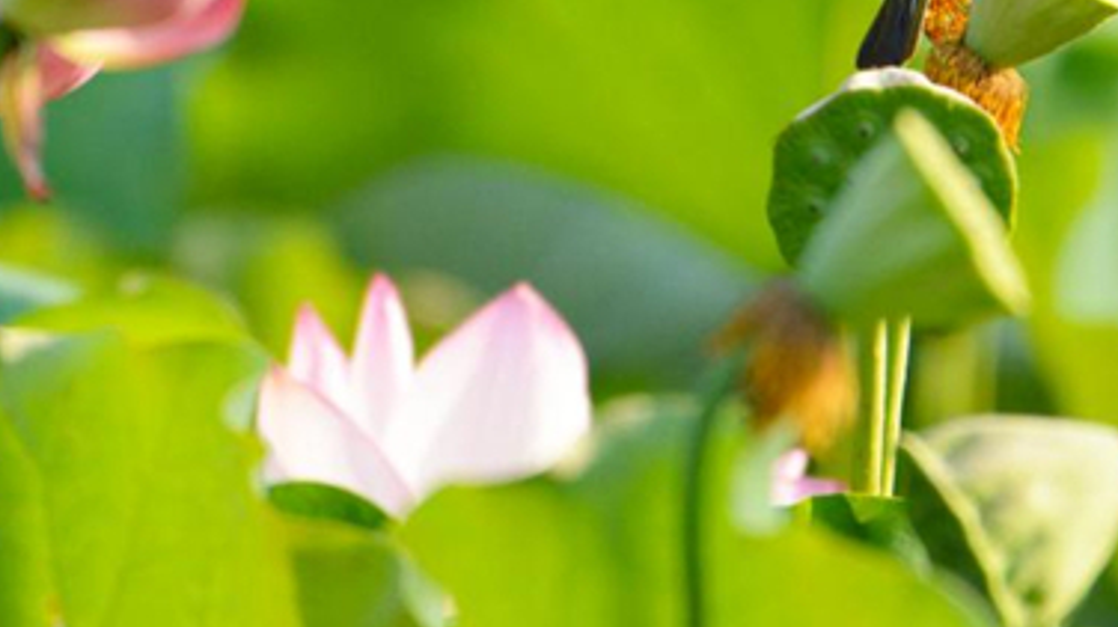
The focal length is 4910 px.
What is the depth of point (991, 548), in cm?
166.1
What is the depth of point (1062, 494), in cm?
166.5
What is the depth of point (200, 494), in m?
1.722
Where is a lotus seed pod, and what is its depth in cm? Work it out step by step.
Position in the image: (860, 132)
Edge pixels: (771, 173), (991, 120)
Apparent size = sqrt((991 - 771)^2 + (173 - 120)^2) = 226 px
Physical size: about 7.3 cm
Distance from the camera = focal length * physical size / apparent size = 4910 * 7.3 / 226 = 158.6 cm
